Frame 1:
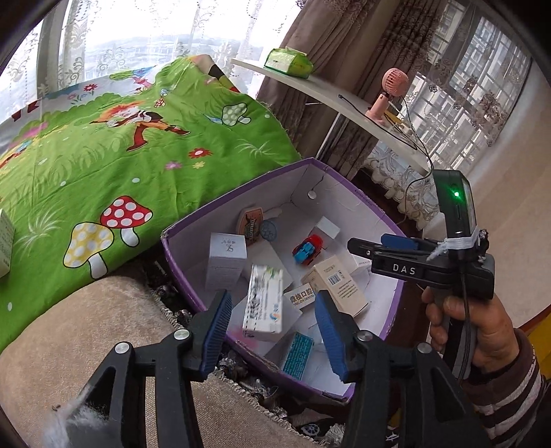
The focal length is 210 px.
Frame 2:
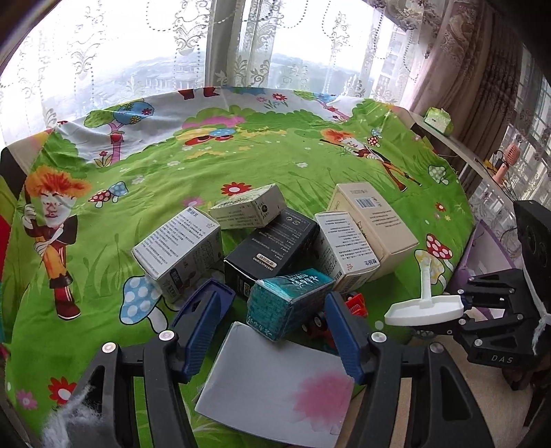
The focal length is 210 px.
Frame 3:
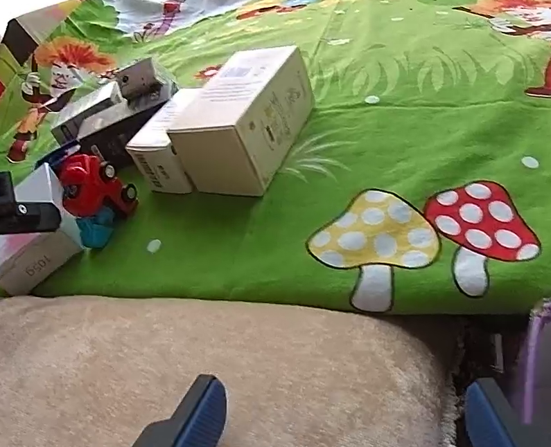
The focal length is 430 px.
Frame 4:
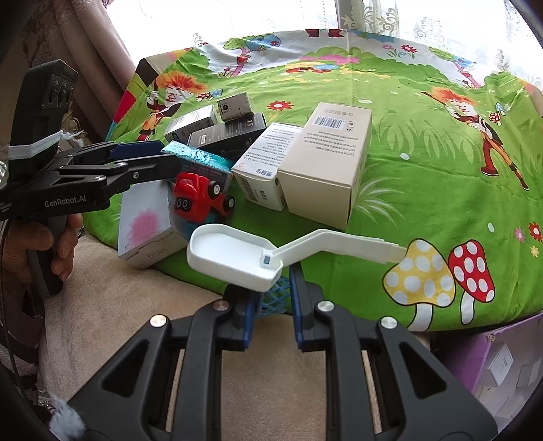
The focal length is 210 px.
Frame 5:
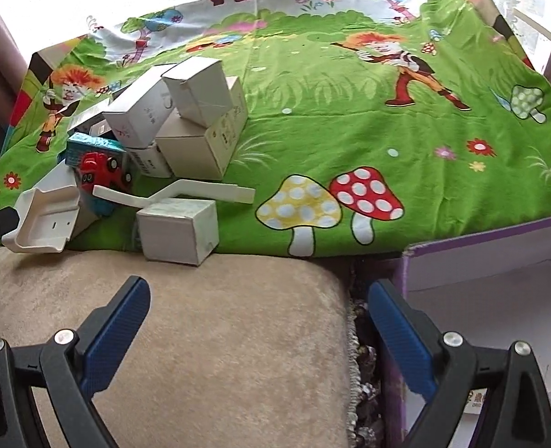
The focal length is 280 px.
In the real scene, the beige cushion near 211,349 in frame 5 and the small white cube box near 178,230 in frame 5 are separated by 77 millimetres, point to point.
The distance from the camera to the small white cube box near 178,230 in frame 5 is 168 millimetres.
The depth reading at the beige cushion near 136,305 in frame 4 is 116 millimetres.
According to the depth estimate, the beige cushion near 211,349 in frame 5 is 124 millimetres from the camera.
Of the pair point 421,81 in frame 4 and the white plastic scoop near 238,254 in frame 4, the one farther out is point 421,81 in frame 4.
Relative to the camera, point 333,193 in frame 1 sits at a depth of 387 millimetres.
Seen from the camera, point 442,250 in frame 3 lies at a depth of 193 millimetres.
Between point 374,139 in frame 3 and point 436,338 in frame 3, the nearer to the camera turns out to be point 436,338 in frame 3.
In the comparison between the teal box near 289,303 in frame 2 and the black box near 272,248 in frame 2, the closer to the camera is the teal box.
